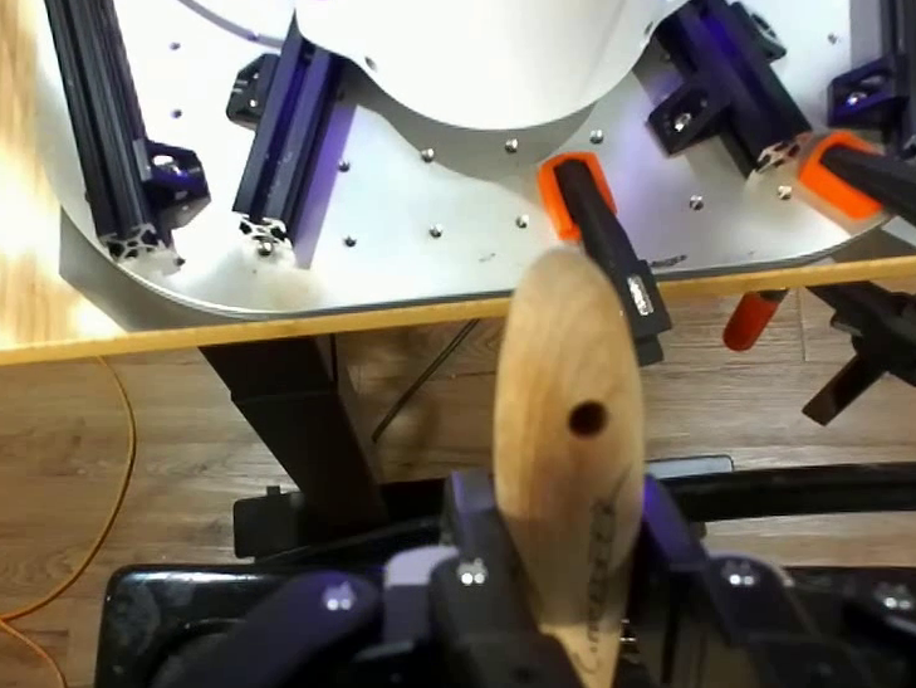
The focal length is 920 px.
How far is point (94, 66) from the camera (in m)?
0.436
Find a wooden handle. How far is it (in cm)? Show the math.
Pixel: (569, 411)
Edge pixels: (494, 477), (642, 482)
Size in pixels = sqrt((642 - 494)^2 + (482 - 477)^2) = 148 px
Real size: about 2.3 cm
Distance from the camera = focal length * real size / size in pixels = 920 * 2.3 / 148 = 14.3 cm
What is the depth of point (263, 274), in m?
0.427
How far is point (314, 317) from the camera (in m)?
0.424
